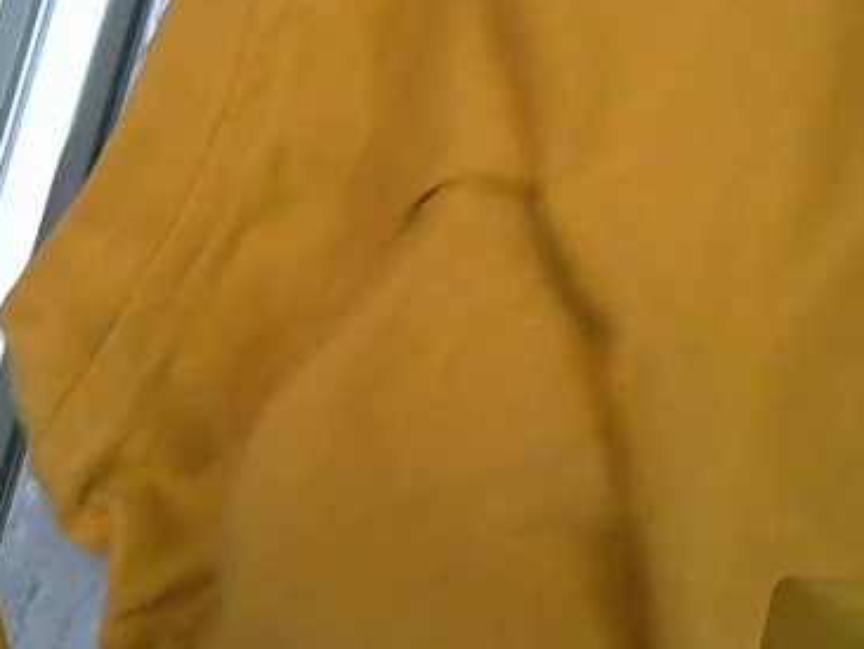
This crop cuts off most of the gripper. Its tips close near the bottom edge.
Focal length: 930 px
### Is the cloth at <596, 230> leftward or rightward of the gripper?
From the hand's current position, the cloth at <596, 230> is to the right.

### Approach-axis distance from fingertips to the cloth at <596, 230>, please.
The remaining forward travel before the fingers are even with the cloth at <596, 230> is 59 millimetres.

